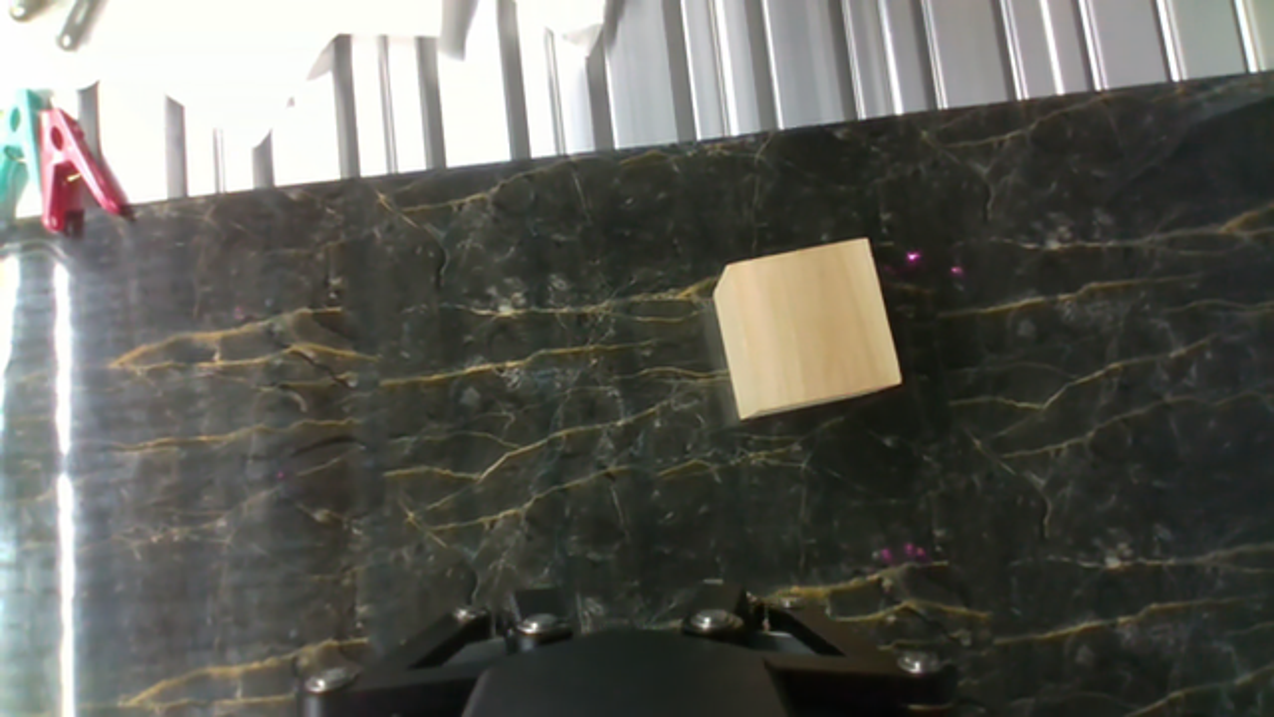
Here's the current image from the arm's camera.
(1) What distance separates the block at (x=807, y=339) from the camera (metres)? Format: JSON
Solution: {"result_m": 0.357}
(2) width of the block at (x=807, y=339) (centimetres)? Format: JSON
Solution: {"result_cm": 7.0}
